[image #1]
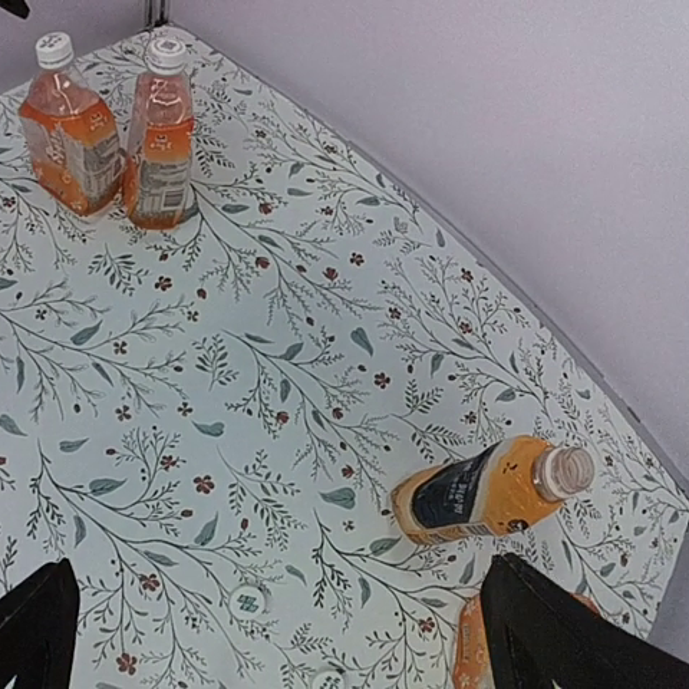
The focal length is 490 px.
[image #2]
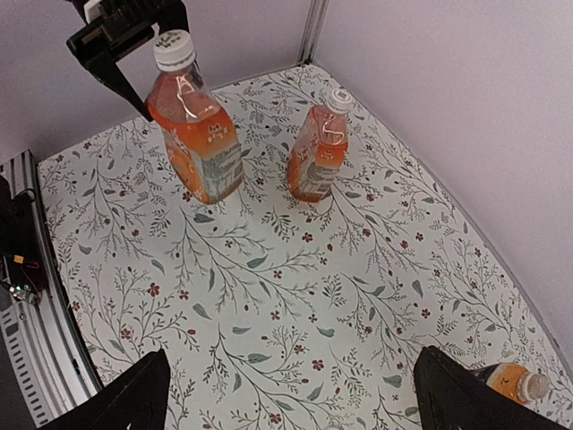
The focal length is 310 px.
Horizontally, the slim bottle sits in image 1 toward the right.
